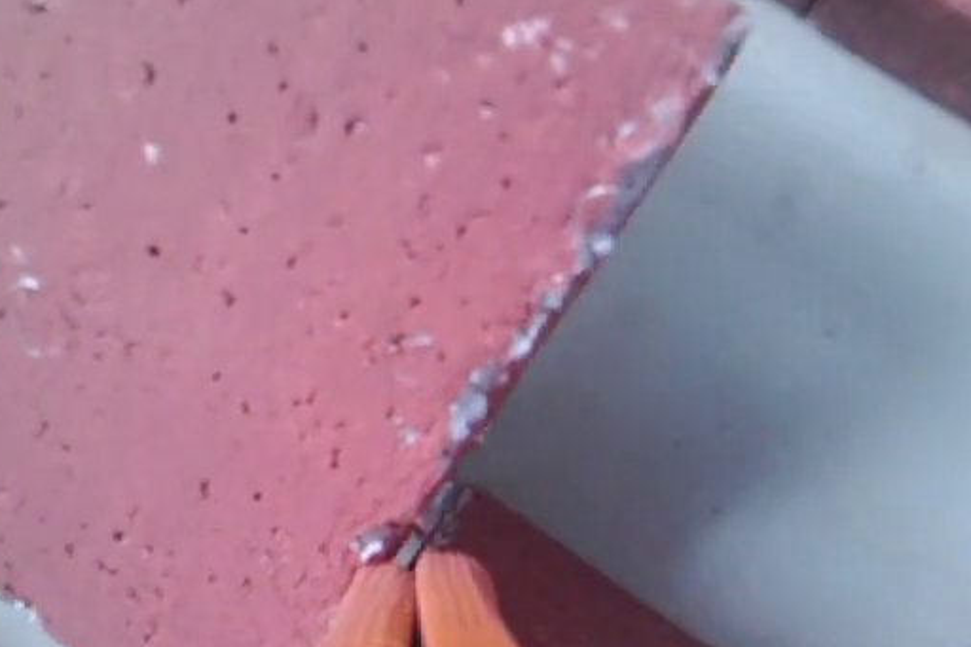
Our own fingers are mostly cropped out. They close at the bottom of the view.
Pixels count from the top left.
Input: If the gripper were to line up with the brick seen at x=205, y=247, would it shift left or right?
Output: My answer: left.
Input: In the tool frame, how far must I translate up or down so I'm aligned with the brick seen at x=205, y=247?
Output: It's 4.4 cm up in the gripper's frame.
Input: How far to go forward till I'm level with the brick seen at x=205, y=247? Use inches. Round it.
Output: 1 inch from the fingertips.
